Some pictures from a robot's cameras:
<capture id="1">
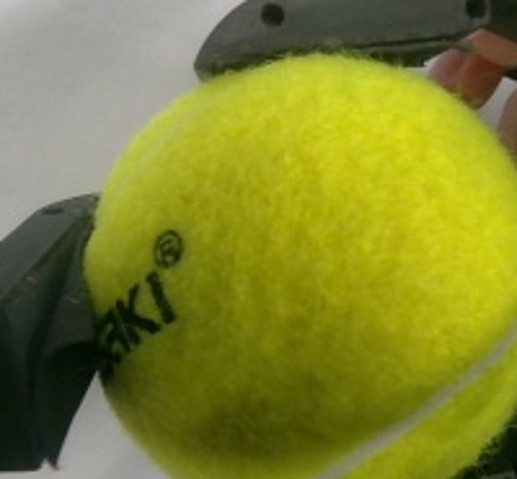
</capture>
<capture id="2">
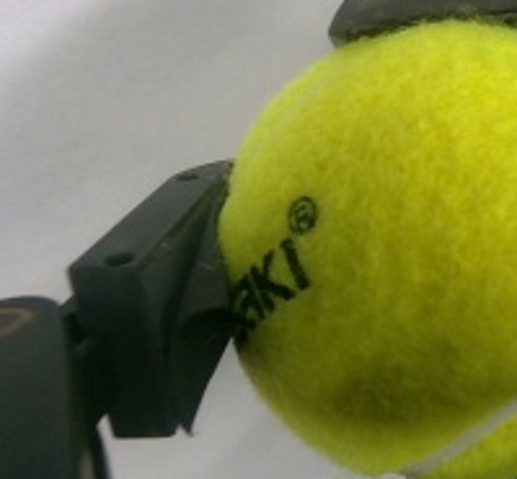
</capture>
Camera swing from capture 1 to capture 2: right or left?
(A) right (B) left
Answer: B
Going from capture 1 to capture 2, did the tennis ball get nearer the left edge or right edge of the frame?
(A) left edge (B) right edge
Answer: B
